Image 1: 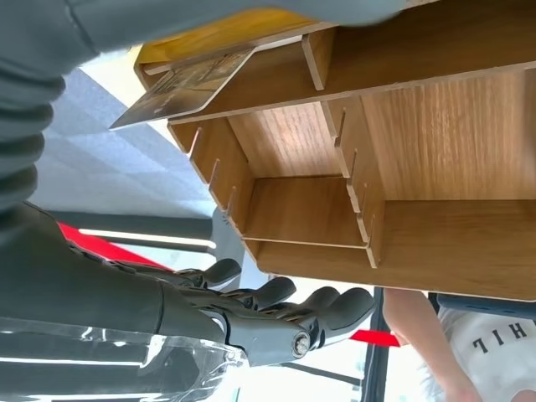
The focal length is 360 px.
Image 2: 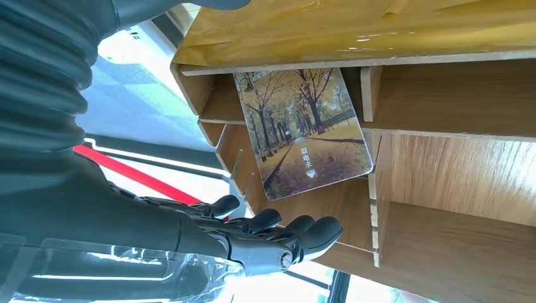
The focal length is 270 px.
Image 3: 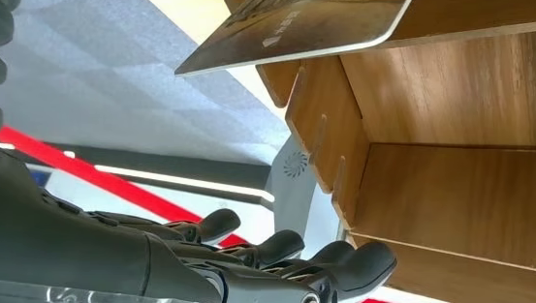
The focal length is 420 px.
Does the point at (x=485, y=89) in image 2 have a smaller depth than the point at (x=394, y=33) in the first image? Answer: Yes
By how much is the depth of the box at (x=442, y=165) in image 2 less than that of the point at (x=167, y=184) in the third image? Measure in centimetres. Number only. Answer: 362.3
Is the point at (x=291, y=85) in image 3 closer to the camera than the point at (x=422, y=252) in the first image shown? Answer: Yes
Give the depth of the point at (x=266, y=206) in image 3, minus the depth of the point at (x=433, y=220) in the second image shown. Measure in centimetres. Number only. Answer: 317.0
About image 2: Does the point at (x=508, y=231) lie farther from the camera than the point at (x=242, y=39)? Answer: Yes
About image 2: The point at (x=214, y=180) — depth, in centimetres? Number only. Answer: 338.2
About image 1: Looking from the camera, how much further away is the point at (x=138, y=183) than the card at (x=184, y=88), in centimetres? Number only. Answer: 285.4
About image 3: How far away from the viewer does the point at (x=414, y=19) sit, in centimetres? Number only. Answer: 11.5
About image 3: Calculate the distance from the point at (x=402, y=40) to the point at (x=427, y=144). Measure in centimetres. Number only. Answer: 9.7
